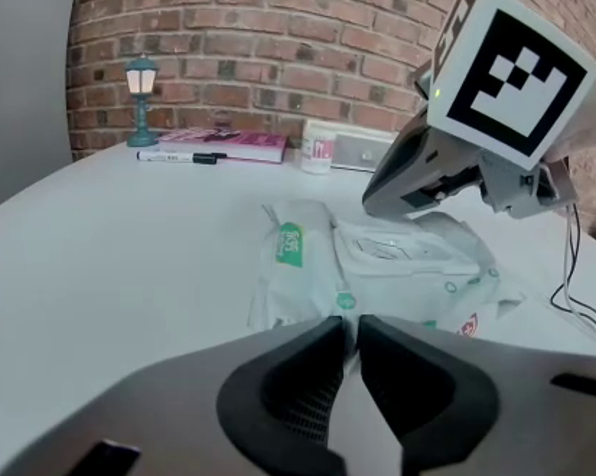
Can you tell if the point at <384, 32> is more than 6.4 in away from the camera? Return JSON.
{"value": true}
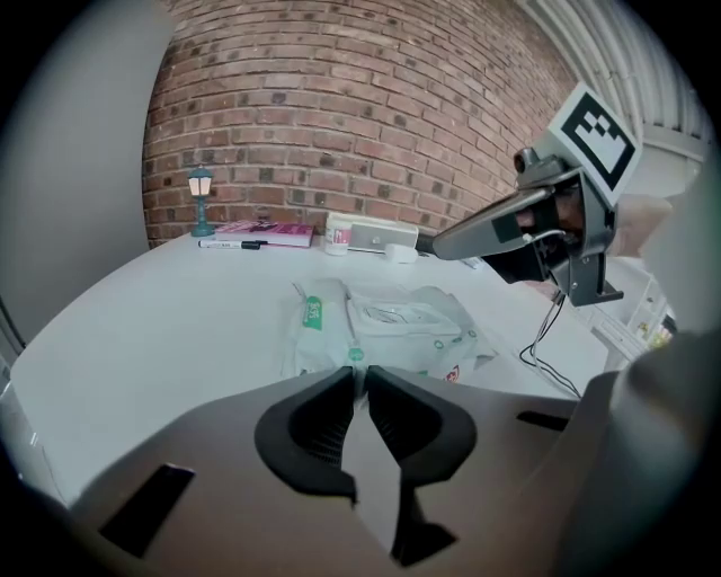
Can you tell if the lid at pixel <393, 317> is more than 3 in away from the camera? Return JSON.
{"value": true}
